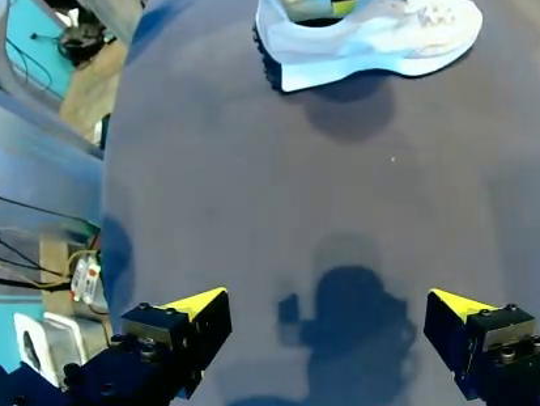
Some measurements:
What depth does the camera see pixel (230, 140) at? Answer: 31.8 centimeters
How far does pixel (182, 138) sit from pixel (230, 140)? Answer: 7.2 centimeters
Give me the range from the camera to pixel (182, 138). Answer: 33.9 centimeters
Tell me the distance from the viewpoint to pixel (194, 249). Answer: 30.5 centimeters
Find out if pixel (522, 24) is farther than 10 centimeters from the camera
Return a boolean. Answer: true
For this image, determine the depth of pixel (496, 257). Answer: 21.1 centimeters
